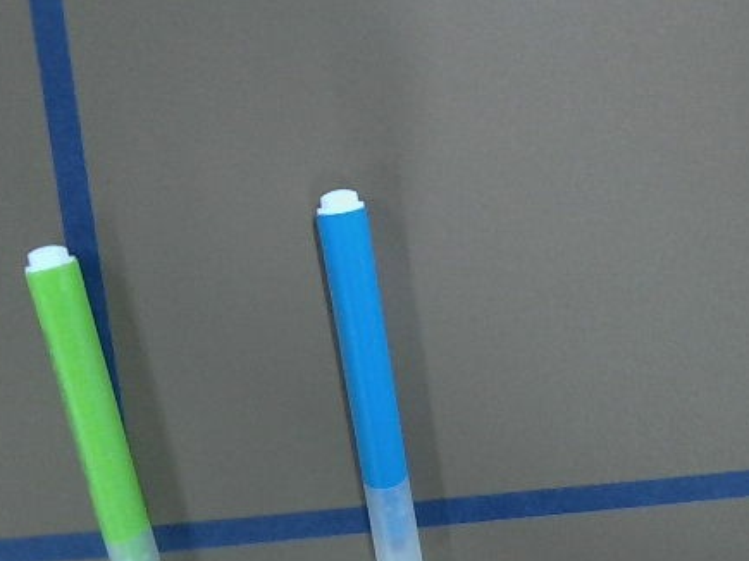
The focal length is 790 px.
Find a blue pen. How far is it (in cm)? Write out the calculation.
Position in the image: (340, 215)
Edge pixels: (347, 391), (393, 384)
Size in the image = √((393 − 347)² + (391 − 384)²) = 47 px
Physical size ≈ 1.5 cm
Depth = focal length × physical size ÷ size in the image = 790 × 1.5 ÷ 47 = 25.2 cm
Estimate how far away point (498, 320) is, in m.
0.270
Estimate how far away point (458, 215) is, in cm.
26.4
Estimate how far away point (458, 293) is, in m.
0.268
